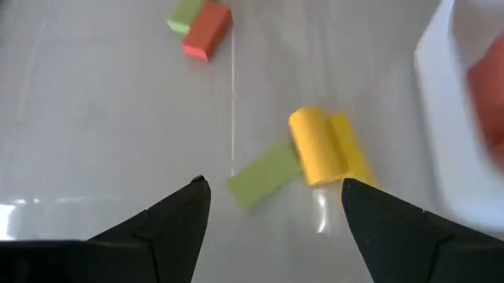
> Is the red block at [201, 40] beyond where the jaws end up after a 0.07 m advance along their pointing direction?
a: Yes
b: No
a
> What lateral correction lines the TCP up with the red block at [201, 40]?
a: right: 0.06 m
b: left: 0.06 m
b
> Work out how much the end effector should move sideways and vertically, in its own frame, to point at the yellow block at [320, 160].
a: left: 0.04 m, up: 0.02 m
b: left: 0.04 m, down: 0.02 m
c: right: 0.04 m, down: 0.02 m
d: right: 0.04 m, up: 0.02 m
c
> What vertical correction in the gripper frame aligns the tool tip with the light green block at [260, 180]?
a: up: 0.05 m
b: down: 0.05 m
b
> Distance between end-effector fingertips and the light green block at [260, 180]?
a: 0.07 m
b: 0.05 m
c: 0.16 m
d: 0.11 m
d
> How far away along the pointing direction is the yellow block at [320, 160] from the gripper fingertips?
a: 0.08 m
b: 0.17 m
a
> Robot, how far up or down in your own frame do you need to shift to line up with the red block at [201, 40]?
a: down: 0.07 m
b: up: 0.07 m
b
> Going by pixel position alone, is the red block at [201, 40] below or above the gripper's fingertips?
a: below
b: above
b
